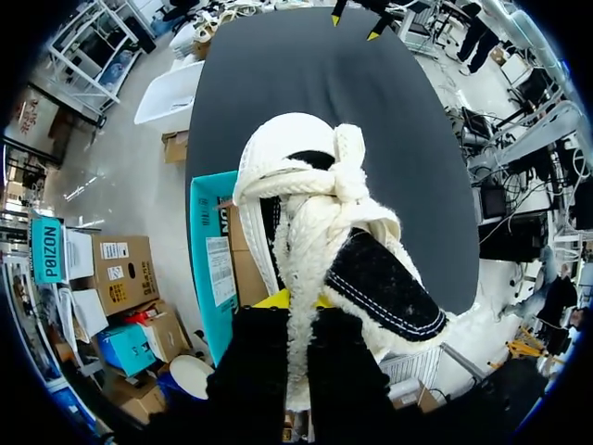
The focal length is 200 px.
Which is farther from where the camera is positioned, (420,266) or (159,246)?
(159,246)

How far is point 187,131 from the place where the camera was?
85.9cm

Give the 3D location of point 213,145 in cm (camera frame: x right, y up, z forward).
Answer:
(-19.8, 17.1, 40.5)

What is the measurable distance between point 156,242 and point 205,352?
0.884 metres

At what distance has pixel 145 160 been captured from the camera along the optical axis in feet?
3.900

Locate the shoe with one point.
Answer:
[315, 213]

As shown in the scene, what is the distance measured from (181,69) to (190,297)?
1.368 metres

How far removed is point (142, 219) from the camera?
116.3 cm

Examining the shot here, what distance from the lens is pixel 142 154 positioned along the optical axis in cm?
119.7

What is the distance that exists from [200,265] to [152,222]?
1.313 meters

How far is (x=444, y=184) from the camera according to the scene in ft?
1.186

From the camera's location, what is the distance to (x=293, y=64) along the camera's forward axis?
1.350 ft

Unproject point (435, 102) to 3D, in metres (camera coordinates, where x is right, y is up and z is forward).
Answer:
(0.388, 0.327, 0.378)

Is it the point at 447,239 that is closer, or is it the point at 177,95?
the point at 447,239

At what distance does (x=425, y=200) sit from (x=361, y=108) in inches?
9.97

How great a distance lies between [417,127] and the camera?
0.376 metres

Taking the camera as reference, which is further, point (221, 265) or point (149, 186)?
point (149, 186)

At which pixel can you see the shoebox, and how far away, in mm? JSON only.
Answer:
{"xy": [211, 260], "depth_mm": 277}

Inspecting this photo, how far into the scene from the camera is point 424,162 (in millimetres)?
369
